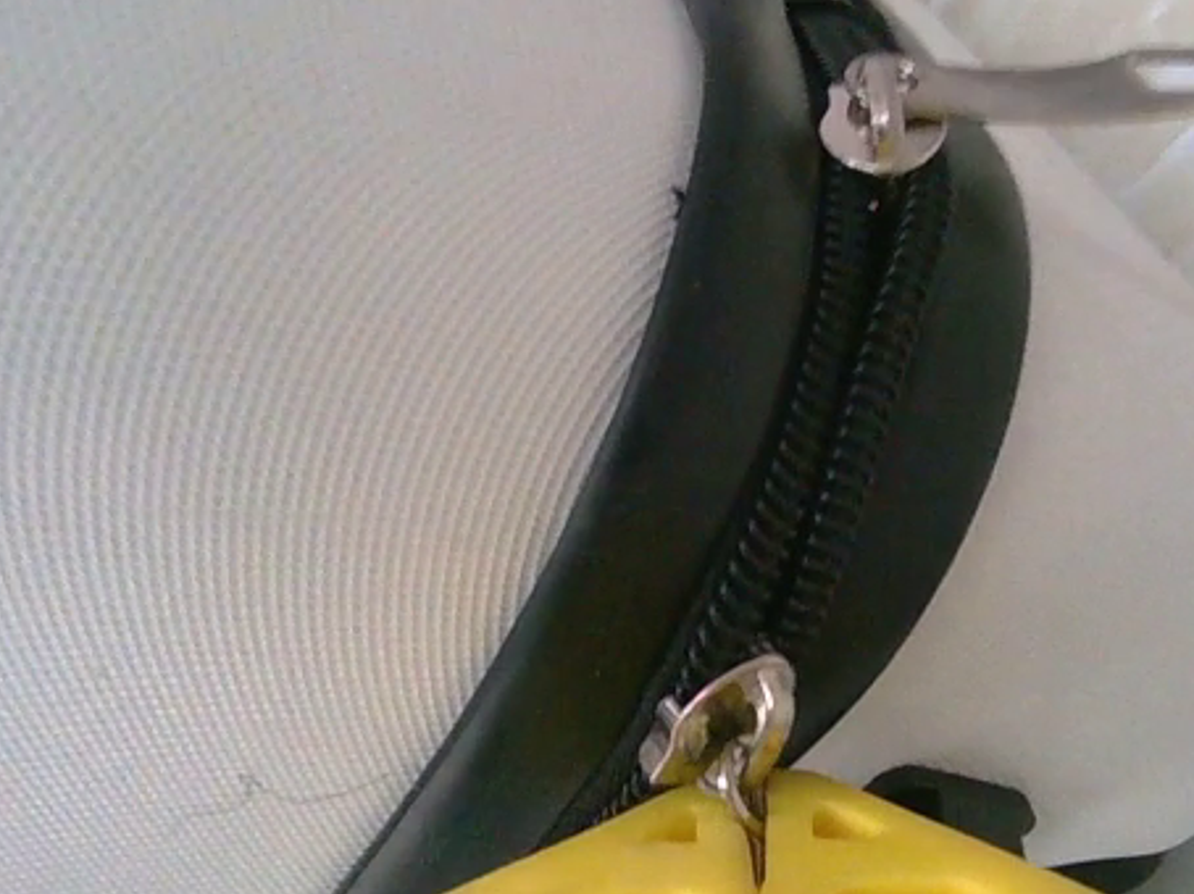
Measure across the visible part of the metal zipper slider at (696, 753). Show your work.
Physical span: about 1.1 cm
Endpoints: (644, 743), (773, 768)
Span in the image = sqrt((773 - 644)^2 + (768 - 743)^2) = 131 px
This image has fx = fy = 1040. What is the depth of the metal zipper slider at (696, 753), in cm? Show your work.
Depth = focal length * physical span / span in the image = 1040 * 1.1 / 131 = 8.7 cm
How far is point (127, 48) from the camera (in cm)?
7.6
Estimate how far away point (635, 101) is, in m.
0.091
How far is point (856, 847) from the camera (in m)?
0.076
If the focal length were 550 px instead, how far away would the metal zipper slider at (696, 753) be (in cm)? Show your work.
Depth = focal length * physical span / span in the image = 550 * 1.1 / 131 = 4.6 cm
